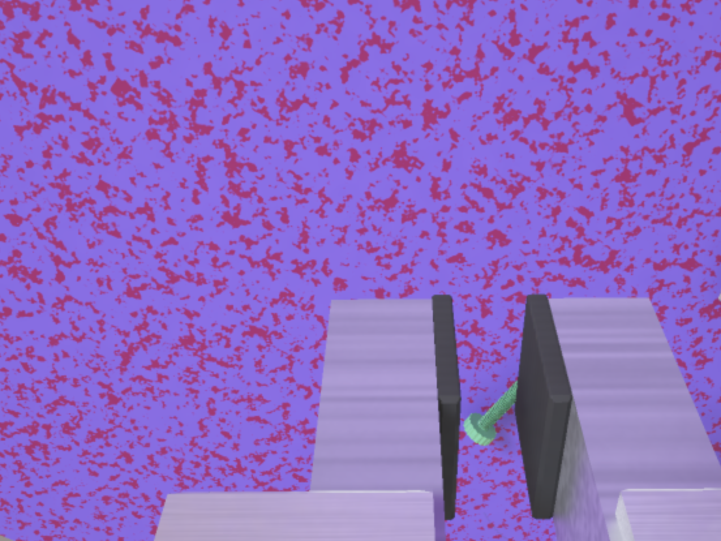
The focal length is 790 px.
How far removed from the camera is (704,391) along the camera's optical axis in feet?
0.558

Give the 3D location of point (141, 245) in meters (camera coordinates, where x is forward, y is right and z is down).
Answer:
(0.151, -0.041, -0.005)

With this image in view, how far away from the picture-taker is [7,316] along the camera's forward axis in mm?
161

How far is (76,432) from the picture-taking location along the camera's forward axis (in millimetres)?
178

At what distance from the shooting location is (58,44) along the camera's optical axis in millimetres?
130

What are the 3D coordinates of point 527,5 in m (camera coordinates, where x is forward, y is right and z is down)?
(0.125, 0.027, -0.042)

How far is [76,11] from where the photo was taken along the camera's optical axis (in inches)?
5.01

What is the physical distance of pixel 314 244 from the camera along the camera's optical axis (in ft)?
0.494

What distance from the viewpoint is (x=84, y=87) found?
0.441ft

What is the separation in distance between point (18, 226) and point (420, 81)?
0.078 meters

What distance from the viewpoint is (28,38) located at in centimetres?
13.0

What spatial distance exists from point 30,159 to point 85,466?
76 millimetres

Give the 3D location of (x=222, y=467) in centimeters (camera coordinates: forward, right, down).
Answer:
(18.4, -3.1, 4.5)

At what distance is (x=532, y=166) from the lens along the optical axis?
0.141 metres
